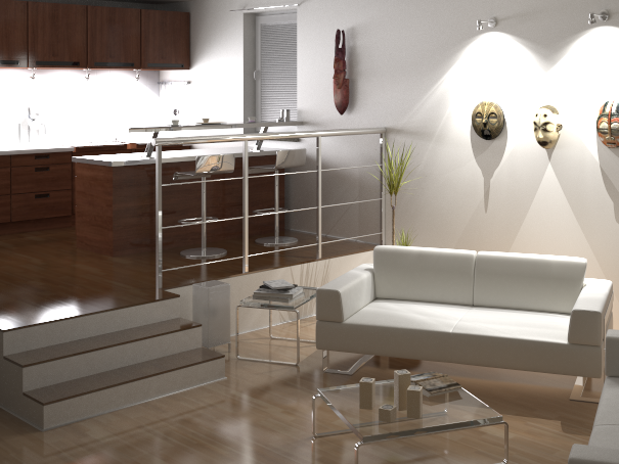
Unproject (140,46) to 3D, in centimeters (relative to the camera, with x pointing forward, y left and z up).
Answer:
(945, 179, 196)

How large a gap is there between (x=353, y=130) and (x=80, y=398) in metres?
3.28

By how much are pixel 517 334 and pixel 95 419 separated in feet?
8.06

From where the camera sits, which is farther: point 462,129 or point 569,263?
point 462,129

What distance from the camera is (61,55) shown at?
887 cm

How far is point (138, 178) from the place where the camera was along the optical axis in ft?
25.2

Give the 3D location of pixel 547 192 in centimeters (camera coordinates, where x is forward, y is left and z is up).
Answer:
(663, -178, 29)

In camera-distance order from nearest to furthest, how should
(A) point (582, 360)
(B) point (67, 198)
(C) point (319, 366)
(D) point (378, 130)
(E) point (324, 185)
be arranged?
(A) point (582, 360), (C) point (319, 366), (D) point (378, 130), (E) point (324, 185), (B) point (67, 198)

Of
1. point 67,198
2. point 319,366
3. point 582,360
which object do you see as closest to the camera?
point 582,360

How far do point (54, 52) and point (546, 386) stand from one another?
226 inches

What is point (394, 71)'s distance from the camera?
25.0 feet

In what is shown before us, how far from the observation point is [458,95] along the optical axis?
7144 millimetres

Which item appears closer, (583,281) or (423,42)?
(583,281)

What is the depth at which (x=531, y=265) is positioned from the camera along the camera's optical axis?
592 cm

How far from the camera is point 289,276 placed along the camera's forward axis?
723cm

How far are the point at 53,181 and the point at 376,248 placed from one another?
4.02m

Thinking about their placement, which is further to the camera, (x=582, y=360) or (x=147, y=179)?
(x=147, y=179)

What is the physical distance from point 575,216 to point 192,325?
9.23 feet

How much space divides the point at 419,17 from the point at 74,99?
4191 millimetres

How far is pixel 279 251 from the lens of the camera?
776 centimetres

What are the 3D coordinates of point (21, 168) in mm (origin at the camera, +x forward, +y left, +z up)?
(8773, 2737, 624)

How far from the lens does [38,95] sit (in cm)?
943

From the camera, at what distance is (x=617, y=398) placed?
4.30 metres
